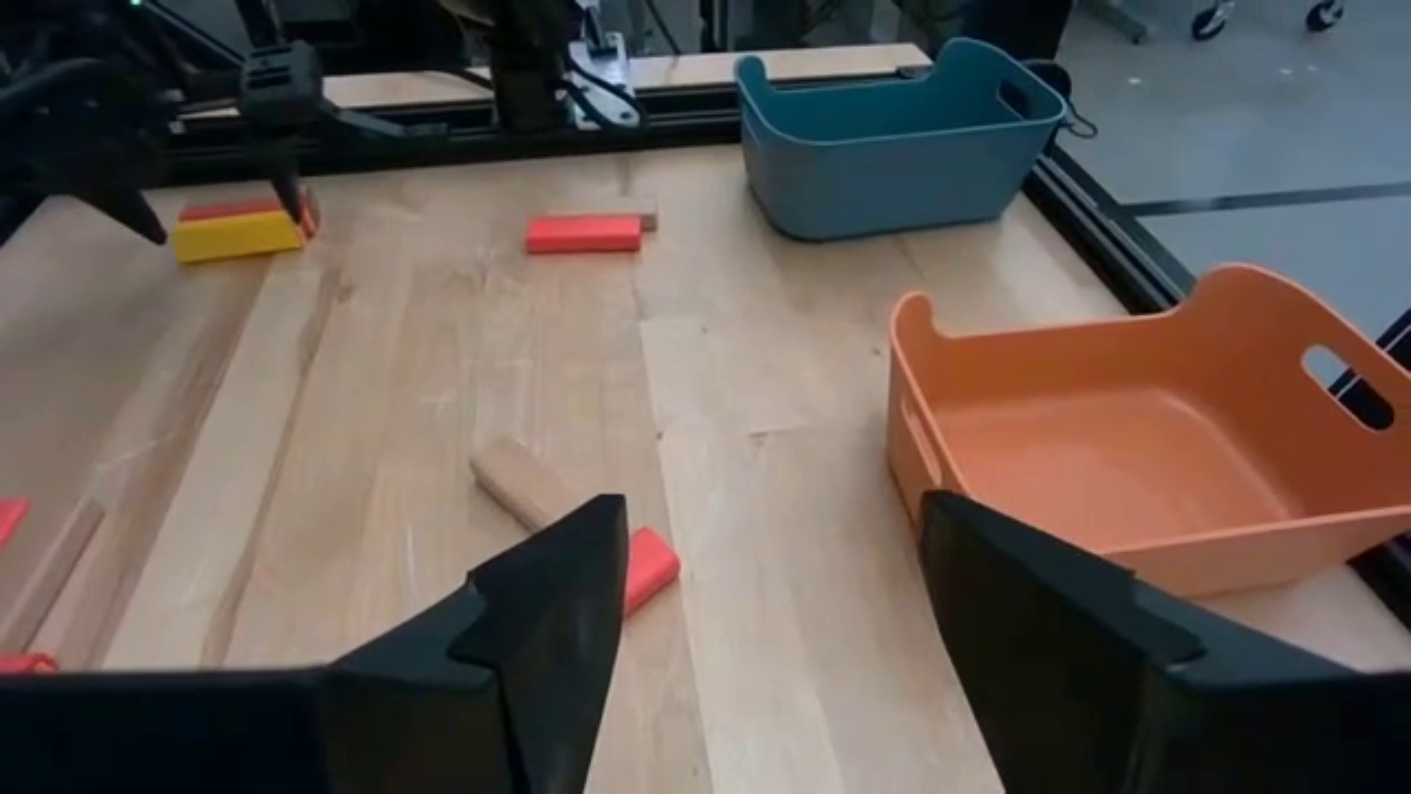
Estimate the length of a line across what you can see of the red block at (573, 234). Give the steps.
Physical span ~ 7.5 cm
Edges: (525, 236), (640, 232)
Span in the image = sqrt((640 - 525)**2 + (236 - 232)**2) = 115 px
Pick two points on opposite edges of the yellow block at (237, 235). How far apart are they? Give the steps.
Physical span ~ 7.8 cm
Edges: (170, 244), (297, 228)
Span in the image = sqrt((297 - 170)**2 + (244 - 228)**2) = 128 px
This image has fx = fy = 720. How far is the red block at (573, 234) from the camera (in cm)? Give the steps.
Distance = focal length * physical span / span in the image = 720 * 7.5 / 115 = 47.0 cm
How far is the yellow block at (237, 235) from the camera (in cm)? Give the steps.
Distance = focal length * physical span / span in the image = 720 * 7.8 / 128 = 43.9 cm
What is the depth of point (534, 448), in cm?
36.0
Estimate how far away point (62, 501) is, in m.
0.331
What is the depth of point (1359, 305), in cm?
178.0
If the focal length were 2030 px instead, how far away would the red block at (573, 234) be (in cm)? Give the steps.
Distance = focal length * physical span / span in the image = 2030 * 7.5 / 115 = 132.4 cm
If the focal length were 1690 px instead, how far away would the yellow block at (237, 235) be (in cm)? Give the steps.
Distance = focal length * physical span / span in the image = 1690 * 7.8 / 128 = 103.0 cm
